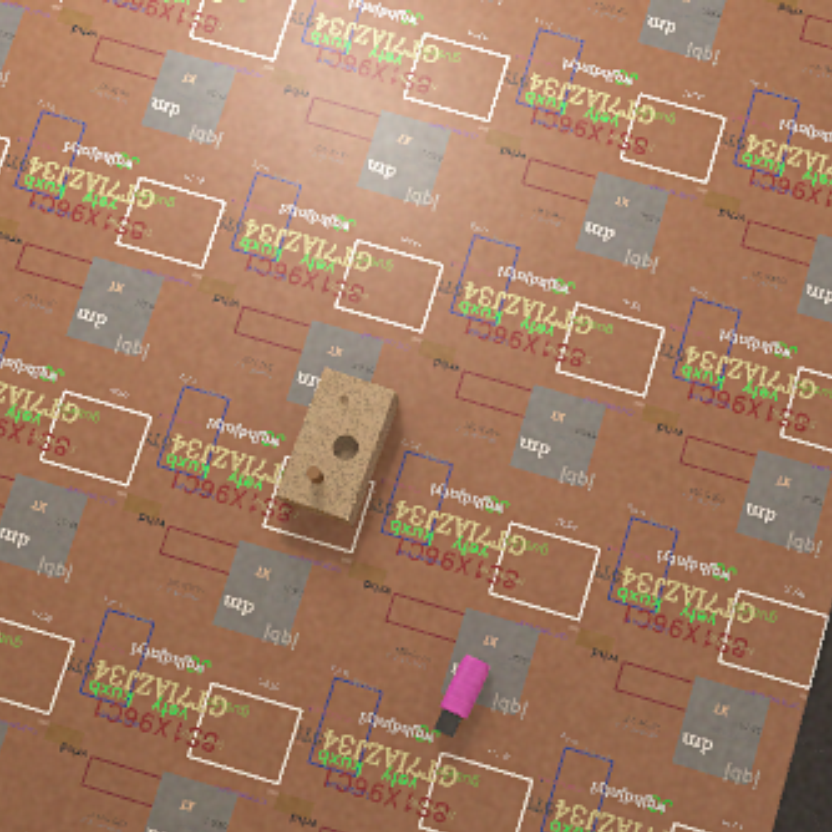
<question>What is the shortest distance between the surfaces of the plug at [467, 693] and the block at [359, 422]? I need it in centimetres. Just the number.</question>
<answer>11.3</answer>
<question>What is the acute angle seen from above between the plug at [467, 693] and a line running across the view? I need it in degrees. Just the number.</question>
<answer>64</answer>
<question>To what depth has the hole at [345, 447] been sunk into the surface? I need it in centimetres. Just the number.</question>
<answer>1.1</answer>
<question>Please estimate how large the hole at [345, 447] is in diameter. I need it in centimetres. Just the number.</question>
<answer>1.7</answer>
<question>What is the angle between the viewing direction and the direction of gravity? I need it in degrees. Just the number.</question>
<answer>12</answer>
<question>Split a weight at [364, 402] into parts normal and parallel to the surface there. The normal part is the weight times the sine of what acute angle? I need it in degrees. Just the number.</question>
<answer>90</answer>
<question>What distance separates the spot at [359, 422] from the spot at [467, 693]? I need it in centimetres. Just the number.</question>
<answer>18.7</answer>
